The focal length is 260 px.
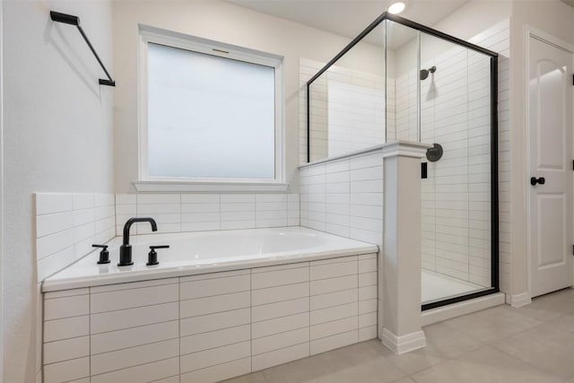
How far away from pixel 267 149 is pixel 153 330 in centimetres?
176

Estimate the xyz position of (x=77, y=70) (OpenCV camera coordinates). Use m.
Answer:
(-1.06, -0.61, 1.29)

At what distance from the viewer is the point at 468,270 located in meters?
2.11

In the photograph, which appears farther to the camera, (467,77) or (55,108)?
(467,77)

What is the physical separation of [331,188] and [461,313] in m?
1.22

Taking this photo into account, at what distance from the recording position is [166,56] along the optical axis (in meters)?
2.10

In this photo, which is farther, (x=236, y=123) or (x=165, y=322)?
(x=236, y=123)

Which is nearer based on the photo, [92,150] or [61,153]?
[61,153]

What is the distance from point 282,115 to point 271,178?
607 millimetres

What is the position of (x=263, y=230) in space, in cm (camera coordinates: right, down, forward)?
(-21, 35, 225)

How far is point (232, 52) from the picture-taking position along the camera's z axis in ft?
7.47

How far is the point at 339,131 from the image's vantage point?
2.48 metres

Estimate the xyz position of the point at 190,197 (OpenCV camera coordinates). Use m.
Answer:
(-0.79, 0.05, 2.10)

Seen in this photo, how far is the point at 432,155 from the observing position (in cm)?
242

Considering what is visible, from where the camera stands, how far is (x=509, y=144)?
1891mm

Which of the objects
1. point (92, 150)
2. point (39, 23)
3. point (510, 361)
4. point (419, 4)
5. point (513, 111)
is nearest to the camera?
point (39, 23)

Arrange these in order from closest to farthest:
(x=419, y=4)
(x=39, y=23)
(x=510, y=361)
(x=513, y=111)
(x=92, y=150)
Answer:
1. (x=39, y=23)
2. (x=510, y=361)
3. (x=92, y=150)
4. (x=513, y=111)
5. (x=419, y=4)

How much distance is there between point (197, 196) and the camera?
2123 mm

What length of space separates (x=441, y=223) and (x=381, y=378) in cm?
167

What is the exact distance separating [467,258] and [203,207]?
2.25 meters

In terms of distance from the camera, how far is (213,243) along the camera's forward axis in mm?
2014

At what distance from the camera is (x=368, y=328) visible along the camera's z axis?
1440 millimetres

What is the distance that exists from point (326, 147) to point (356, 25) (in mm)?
1251
